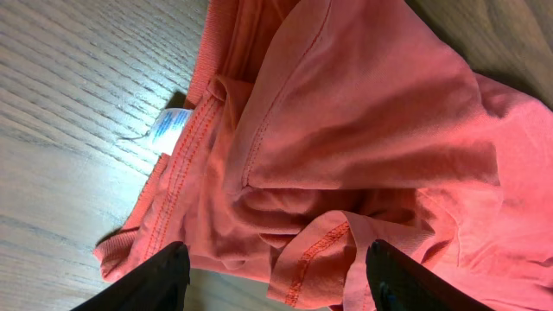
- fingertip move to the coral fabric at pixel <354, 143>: Right by 0.040 metres, then up by 0.015 metres, then forward by 0.061 metres
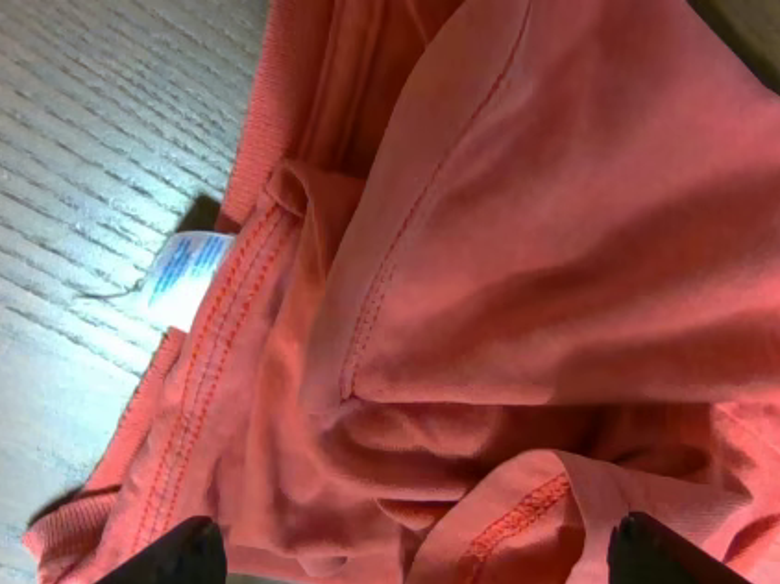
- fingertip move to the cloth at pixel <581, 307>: Right by 0.040 metres, then up by 0.015 metres, then forward by 0.061 metres
